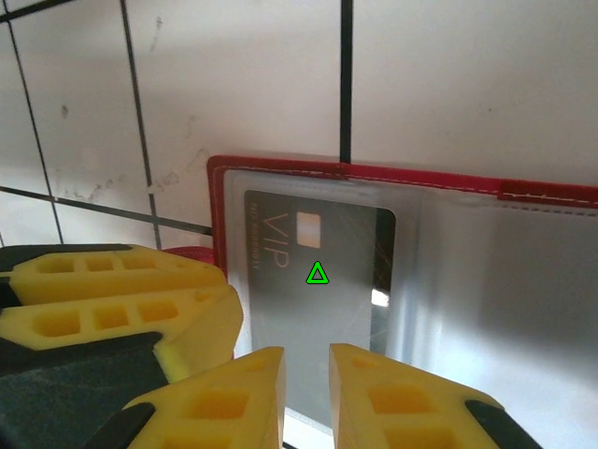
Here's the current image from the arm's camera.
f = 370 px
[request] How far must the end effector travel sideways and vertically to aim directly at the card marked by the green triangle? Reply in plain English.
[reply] Slide 0.004 meters to the right and 0.006 meters up.
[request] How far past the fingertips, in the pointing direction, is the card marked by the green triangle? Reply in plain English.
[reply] Roughly 0.034 meters ahead of the tips.
